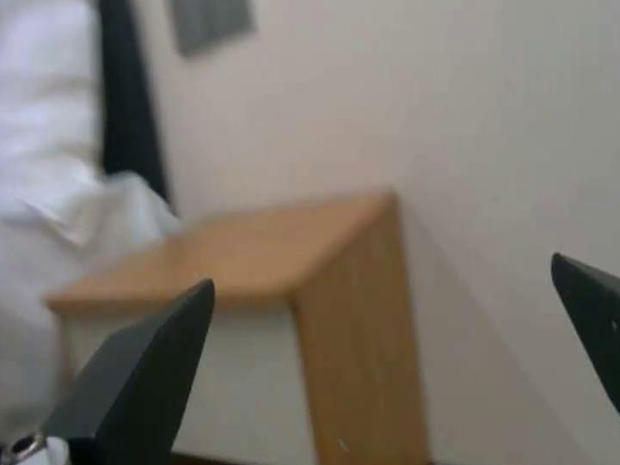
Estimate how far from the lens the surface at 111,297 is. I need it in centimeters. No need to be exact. The depth is 49 cm.
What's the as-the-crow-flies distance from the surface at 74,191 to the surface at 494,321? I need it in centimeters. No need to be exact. I'd say 68 cm.
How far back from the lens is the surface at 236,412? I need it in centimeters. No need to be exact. 46 cm, roughly.
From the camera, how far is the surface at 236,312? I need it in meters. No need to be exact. Its depth is about 0.43 m.
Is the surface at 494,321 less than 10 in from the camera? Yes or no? No
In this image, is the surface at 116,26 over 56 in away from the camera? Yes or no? No
